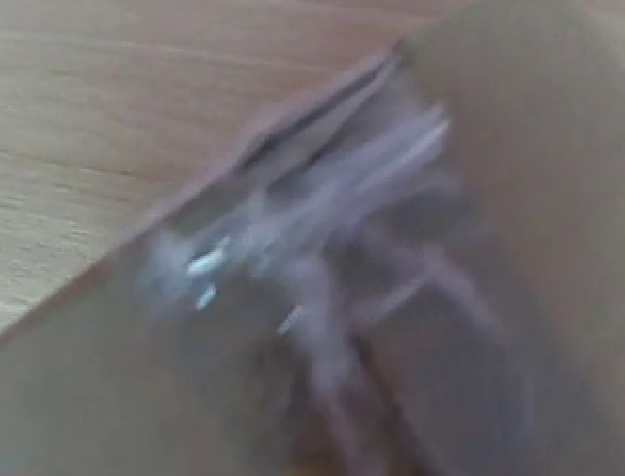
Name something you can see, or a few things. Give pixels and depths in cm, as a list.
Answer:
- box (522, 264): 10.9 cm

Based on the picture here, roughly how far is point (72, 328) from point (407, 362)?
48 mm

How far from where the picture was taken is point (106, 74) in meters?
0.30

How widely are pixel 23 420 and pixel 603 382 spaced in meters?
0.09

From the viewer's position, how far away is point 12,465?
10.8 cm

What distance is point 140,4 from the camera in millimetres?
300

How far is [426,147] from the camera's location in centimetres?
11.2

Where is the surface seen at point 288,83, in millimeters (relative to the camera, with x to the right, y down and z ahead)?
(-10, -57, 295)

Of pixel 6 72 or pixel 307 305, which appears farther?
pixel 6 72

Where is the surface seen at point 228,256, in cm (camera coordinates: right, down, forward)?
(-1.2, 0.3, 11.0)

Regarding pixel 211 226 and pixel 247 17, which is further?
pixel 247 17

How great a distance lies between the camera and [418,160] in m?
0.11

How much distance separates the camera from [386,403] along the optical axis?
0.11 metres

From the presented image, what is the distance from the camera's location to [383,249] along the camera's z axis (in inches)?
4.28

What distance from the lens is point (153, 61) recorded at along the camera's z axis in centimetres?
29.7

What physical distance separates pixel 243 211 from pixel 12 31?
0.773ft

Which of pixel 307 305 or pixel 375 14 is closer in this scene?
pixel 307 305

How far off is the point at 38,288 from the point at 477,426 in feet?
0.72
